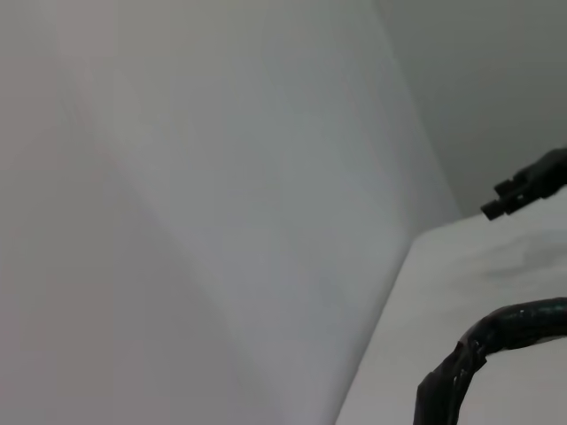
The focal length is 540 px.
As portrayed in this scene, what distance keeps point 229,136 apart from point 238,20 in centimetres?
15.2

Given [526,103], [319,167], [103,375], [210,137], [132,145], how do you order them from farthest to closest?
1. [526,103]
2. [319,167]
3. [210,137]
4. [132,145]
5. [103,375]

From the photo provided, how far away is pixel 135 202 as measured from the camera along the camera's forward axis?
420 millimetres

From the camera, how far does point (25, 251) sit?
33.1cm

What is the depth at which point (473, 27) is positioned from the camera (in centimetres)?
88.9

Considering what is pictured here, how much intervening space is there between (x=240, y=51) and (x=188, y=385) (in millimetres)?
365

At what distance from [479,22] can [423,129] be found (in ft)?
0.685

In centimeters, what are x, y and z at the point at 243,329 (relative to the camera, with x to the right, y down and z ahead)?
(-3.2, 10.6, 49.7)

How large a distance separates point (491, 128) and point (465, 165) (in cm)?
8.5

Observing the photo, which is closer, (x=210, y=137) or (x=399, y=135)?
(x=210, y=137)

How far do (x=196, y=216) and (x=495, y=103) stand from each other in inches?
26.00

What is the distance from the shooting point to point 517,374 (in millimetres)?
479

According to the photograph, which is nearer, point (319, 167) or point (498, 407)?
point (498, 407)

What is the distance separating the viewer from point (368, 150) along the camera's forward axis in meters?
0.826

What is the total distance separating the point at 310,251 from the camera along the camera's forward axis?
636 mm

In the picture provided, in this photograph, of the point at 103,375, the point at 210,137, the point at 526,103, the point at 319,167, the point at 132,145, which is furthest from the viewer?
the point at 526,103

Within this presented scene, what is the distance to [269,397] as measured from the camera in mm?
500

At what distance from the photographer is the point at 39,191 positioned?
1.150 feet

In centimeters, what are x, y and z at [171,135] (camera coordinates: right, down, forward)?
(-9.3, -7.0, 47.5)

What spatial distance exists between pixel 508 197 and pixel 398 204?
271 millimetres

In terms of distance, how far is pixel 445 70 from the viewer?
3.099ft

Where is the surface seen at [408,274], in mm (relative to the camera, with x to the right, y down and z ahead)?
(186, 85, 769)

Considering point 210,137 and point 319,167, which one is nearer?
point 210,137
